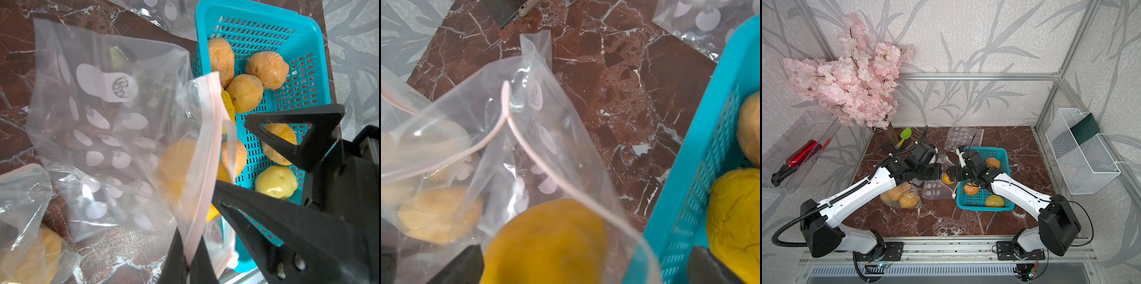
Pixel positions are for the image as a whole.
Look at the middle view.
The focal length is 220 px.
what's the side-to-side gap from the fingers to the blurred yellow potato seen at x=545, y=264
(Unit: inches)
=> left 0.7
